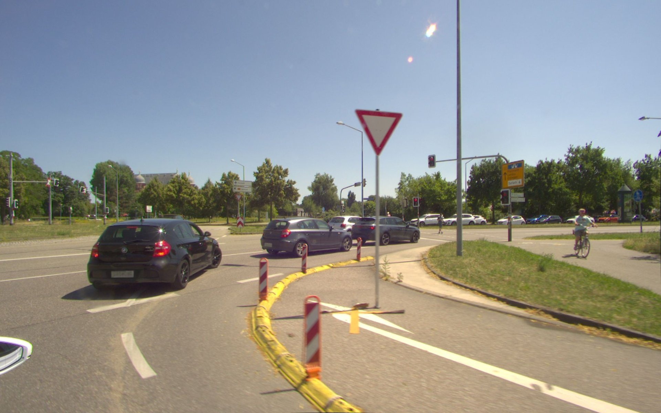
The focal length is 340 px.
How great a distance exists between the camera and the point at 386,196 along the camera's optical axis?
57.1 m

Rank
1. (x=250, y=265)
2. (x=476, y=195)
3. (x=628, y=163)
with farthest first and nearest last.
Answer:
(x=628, y=163), (x=476, y=195), (x=250, y=265)

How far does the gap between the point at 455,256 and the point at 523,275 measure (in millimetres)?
3057

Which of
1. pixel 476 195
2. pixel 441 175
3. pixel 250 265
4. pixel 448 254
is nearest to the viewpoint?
pixel 250 265

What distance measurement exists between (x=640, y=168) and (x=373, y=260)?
82.1 meters

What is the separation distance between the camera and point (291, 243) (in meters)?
11.9

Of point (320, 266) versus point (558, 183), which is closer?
point (320, 266)

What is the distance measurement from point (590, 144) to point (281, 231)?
66.8 meters

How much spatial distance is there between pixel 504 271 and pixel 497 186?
49.2m

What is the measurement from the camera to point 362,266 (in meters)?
10.3

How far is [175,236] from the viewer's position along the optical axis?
689 centimetres

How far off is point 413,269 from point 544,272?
3.57 meters

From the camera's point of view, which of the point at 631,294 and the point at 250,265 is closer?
the point at 631,294

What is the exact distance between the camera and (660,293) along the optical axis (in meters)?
6.99

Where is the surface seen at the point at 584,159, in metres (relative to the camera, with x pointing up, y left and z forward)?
(8.81, -43.85, 58.49)

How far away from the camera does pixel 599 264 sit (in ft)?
36.6

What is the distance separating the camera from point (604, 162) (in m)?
56.2

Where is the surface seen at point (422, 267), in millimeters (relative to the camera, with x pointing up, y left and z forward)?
(-1554, -2702, 9987)

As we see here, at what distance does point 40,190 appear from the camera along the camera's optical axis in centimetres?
7371

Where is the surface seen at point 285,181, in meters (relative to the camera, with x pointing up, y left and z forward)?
(4.88, 7.29, 54.48)

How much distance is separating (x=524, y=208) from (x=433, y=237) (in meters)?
50.2

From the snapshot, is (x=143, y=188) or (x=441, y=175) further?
(x=143, y=188)

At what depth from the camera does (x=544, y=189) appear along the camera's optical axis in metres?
55.9
